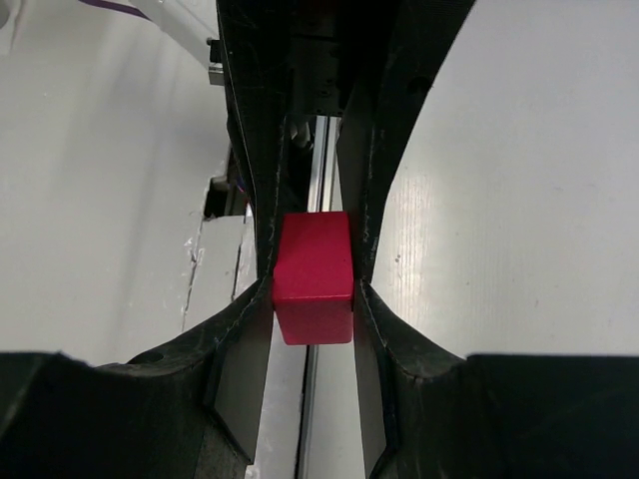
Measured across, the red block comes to 2.9cm.
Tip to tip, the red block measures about 5.4cm.
